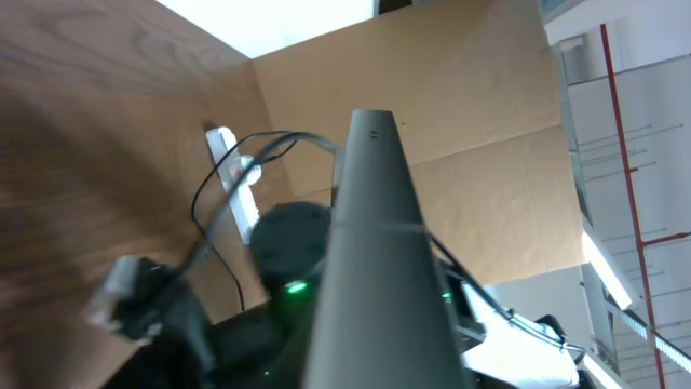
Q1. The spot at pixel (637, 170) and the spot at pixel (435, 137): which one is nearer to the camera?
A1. The spot at pixel (435, 137) is in front.

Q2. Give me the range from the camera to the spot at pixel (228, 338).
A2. Depth: 23 centimetres.

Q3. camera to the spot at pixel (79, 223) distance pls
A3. 30 centimetres from the camera.

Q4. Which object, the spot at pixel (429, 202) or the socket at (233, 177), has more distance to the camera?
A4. My answer is the spot at pixel (429, 202).

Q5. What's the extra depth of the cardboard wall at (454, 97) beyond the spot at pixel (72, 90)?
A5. 60 centimetres farther.

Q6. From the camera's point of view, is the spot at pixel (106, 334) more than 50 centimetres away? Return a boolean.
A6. False

